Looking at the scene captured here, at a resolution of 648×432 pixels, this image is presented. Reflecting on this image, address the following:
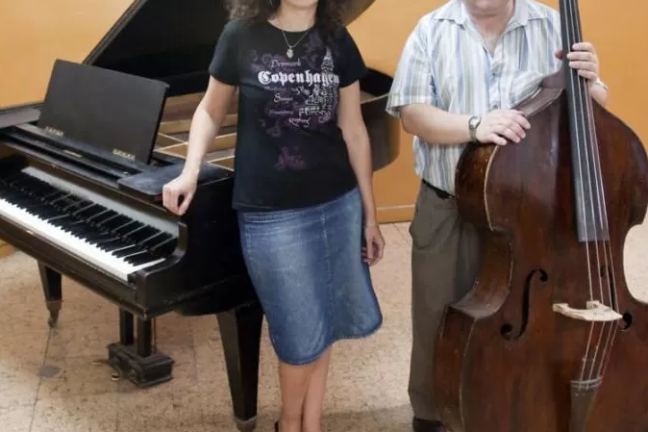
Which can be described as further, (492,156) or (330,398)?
(330,398)

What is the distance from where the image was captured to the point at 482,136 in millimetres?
1871

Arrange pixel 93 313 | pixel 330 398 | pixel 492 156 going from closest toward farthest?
pixel 492 156 → pixel 330 398 → pixel 93 313

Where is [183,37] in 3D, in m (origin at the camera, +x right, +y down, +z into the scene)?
(-0.47, -0.60, 2.83)

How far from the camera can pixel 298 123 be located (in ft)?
6.60

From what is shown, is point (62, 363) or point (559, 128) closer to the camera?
point (559, 128)

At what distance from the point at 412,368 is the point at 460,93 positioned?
0.81 m

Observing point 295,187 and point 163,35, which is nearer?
point 295,187

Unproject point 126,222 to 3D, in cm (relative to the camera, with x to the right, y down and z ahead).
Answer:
(-53, 2, 229)

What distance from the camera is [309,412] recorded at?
92.4 inches

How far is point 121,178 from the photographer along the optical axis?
218 centimetres

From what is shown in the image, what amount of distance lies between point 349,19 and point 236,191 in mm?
957

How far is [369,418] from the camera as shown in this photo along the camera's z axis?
8.64 feet

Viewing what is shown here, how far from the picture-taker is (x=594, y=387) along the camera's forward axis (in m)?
1.87

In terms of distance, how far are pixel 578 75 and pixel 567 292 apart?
477 millimetres

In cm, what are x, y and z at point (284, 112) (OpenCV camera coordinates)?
(-9, -25, 200)

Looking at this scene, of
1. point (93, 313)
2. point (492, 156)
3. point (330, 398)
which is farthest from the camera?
point (93, 313)

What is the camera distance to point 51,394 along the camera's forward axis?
279 cm

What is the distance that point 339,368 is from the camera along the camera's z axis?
2.93 meters

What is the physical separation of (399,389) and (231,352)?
2.33 feet

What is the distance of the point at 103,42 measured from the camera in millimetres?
2614

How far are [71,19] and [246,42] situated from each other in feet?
6.82

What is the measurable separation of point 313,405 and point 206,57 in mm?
1339
